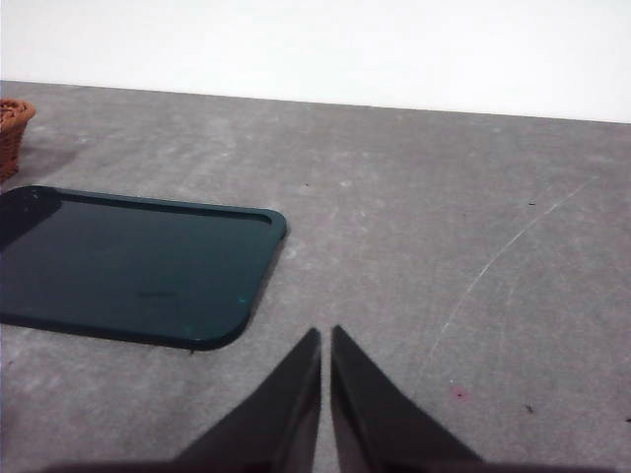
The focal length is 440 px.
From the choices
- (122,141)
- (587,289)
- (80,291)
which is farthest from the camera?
(122,141)

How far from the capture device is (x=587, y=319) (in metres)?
0.30

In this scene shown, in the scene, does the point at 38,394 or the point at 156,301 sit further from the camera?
the point at 156,301

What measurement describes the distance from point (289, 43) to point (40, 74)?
0.43m

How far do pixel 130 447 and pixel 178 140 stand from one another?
0.41 meters

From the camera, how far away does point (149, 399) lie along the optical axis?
0.24 meters

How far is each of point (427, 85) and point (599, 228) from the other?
0.35m

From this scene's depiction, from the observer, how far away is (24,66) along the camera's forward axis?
2.454 feet

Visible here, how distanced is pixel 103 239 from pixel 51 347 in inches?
4.48

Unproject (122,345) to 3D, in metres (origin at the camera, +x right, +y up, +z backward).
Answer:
(-0.123, -0.068, -0.274)

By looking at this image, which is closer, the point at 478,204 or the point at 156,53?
the point at 478,204

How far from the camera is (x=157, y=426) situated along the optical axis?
229 mm

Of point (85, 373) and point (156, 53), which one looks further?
point (156, 53)

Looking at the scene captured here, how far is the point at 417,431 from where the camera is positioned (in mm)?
73

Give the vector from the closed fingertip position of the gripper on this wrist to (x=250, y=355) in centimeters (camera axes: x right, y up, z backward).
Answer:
(-4.5, -4.3, -14.7)

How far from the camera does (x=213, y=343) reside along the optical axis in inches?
10.75

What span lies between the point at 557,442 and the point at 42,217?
41.7 centimetres

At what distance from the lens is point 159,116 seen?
2.056 ft

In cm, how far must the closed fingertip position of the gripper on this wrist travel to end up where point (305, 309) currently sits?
18.3

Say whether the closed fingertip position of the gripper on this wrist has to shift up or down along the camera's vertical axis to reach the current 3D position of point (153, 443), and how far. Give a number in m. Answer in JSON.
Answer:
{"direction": "down", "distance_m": 0.074}

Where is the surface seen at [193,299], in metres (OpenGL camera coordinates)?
(-0.089, -0.044, -0.306)

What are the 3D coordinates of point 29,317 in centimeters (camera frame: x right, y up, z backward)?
(-18.6, -5.2, -28.2)

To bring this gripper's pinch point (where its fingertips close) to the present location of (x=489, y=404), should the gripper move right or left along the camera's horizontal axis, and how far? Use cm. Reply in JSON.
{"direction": "right", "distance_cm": 9.0}

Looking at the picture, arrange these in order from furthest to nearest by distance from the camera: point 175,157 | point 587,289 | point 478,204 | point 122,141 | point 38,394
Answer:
point 122,141 > point 175,157 > point 478,204 > point 587,289 > point 38,394

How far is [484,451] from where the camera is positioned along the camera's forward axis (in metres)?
0.22

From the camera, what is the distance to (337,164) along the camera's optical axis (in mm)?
511

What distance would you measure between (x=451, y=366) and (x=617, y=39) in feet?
1.88
